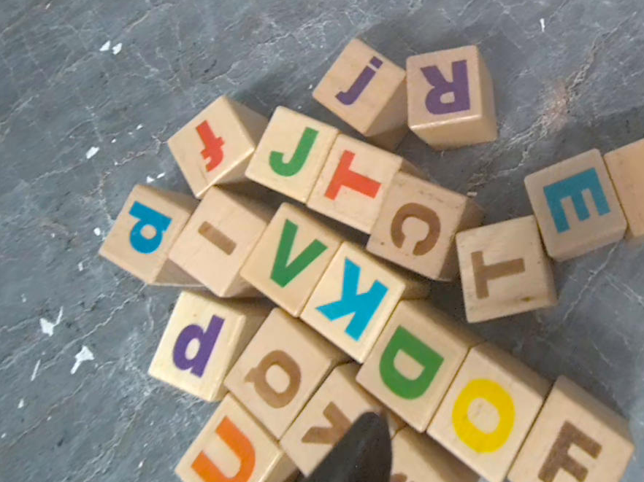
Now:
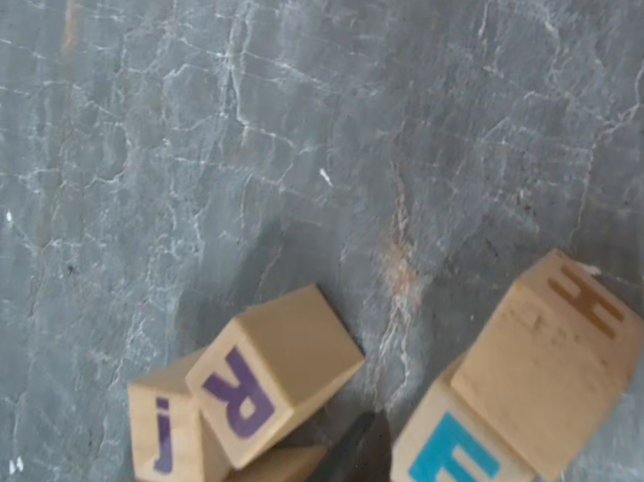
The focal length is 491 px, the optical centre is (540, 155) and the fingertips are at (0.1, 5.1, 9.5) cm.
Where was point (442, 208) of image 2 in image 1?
[609, 87]
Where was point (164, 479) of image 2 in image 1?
[338, 107]
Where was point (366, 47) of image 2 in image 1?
out of view
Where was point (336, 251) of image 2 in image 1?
[520, 68]
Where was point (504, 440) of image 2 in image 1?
[620, 200]
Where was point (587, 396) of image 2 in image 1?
out of view
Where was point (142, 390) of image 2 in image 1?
[362, 47]
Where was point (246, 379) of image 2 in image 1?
[459, 81]
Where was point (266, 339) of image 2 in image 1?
[483, 71]
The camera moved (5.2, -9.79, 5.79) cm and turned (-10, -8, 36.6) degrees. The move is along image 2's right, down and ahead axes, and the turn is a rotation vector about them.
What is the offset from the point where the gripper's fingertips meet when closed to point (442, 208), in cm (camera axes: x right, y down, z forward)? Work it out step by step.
In image 1: (609, 87)
Lens distortion: small
With the camera's turn undone = (609, 87) rotated by (10, 8, -36.6) degrees = (595, -53)
Disparity in y = -53 − 208 = -261 px
Pixels from centre = -53 − 155 = -208 px
Depth = (focal length × move down − pixels from centre × move ahead) ÷ disparity = (491 × (-9.79) − (-208) × 5.79) ÷ (-261) = (-4806.89 − (-1204.32)) ÷ (-261) = -3602.57 ÷ (-261) = 13.8 cm
Right of the camera = (x − centre x) × depth ÷ focal length = (442 − 540) × 13.8 ÷ 491 = -2.8 cm
Down from the camera = (y − centre y) × depth ÷ focal length = (208 − 155) × 13.8 ÷ 491 = 1.5 cm
From the fingertips = (right, down, depth) − fingertips = (-2.8, 1.5, 13.8) − (0.1, 5.1, 9.5) = (-2.9, -3.6, 4.3) cm
Between the fingers? no
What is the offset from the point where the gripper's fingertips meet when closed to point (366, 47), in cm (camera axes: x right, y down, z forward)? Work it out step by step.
In image 1: out of view, so can't triangulate
Depth by eye ≈ 14.8 cm
Right of the camera ≈ -5.2 cm
Down from the camera ≈ -3.0 cm
From the fingertips = (right, down, depth) − fingertips = (-5.2, -3.0, 14.8) − (0.1, 5.1, 9.5) = (-5.3, -8.1, 5.3) cm
Between the fingers? no
